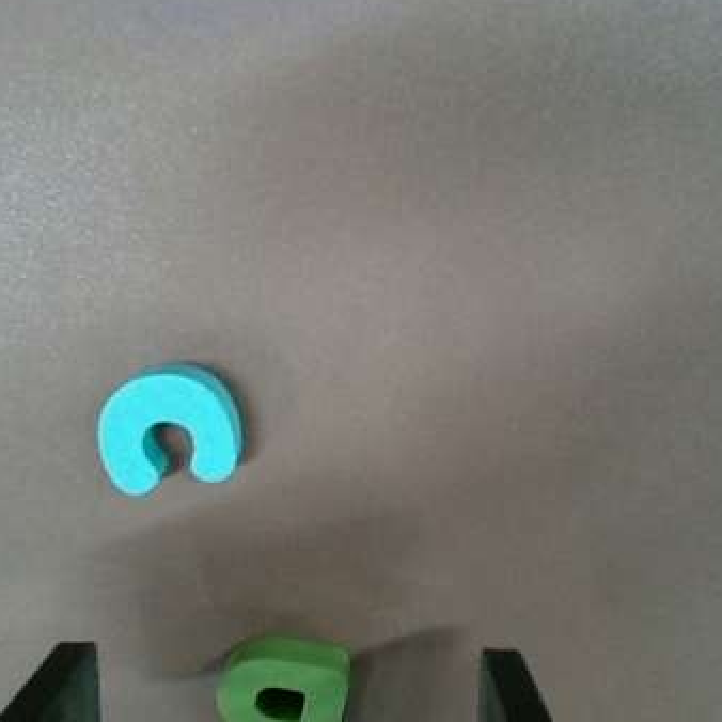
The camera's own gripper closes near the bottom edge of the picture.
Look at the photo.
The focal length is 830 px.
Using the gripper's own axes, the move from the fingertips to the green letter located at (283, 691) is 0.1 centimeters left, 0.1 centimeters up and 0.4 centimeters forward.
